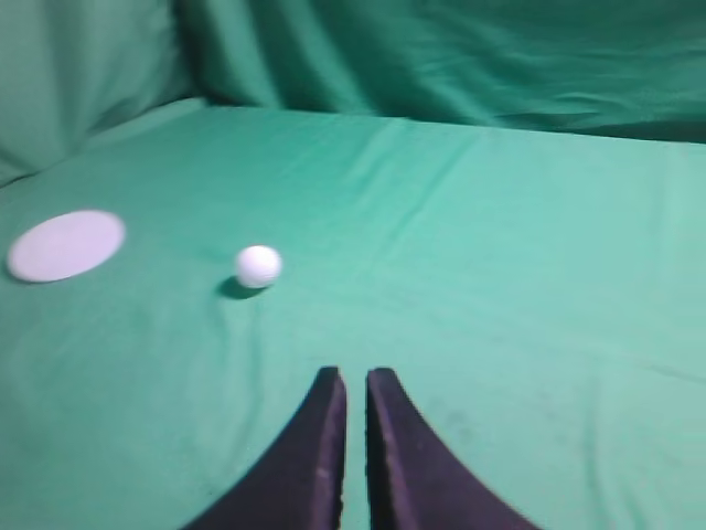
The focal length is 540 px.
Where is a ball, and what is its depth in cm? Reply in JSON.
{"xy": [258, 264], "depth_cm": 50.0}
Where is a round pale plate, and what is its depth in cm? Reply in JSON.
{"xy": [70, 243], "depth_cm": 63.2}
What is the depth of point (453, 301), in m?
0.465
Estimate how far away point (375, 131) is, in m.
0.767
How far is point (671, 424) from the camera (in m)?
0.345
